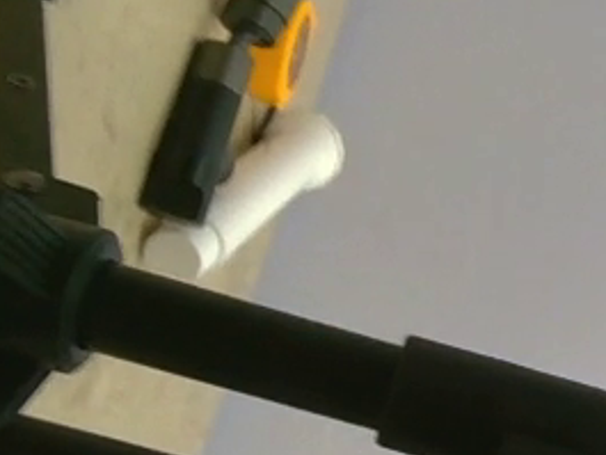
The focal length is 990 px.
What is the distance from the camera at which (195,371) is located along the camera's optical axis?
0.157m

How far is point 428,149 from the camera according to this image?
806mm

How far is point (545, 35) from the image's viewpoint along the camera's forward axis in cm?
82.2

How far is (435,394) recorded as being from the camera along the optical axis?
146mm

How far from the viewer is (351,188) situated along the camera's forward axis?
80.3cm

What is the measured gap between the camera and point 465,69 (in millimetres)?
819

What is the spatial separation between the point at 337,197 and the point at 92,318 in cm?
64.9

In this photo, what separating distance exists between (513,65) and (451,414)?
27.89 inches

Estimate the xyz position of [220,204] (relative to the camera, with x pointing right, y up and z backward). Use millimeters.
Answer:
(-34, 9, -476)

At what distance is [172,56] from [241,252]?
27.7 centimetres

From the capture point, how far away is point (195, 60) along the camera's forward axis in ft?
1.454

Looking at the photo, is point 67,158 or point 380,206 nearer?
point 67,158

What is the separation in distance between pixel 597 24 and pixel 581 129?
0.307 feet

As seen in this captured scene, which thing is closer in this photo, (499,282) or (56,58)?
(56,58)

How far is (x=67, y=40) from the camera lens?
1.061ft

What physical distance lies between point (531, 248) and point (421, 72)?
0.550 ft

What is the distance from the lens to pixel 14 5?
0.247 m

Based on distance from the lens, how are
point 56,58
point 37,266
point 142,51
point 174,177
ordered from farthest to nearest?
point 174,177 > point 142,51 > point 56,58 > point 37,266

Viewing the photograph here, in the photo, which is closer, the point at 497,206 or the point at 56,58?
the point at 56,58

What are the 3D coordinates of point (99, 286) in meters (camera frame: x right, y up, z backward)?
(-0.029, -0.009, -0.157)

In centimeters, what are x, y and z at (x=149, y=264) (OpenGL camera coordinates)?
(-6.2, -1.7, -45.1)

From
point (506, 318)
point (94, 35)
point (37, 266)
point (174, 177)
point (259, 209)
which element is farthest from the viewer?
point (506, 318)

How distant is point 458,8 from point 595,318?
27.9 centimetres
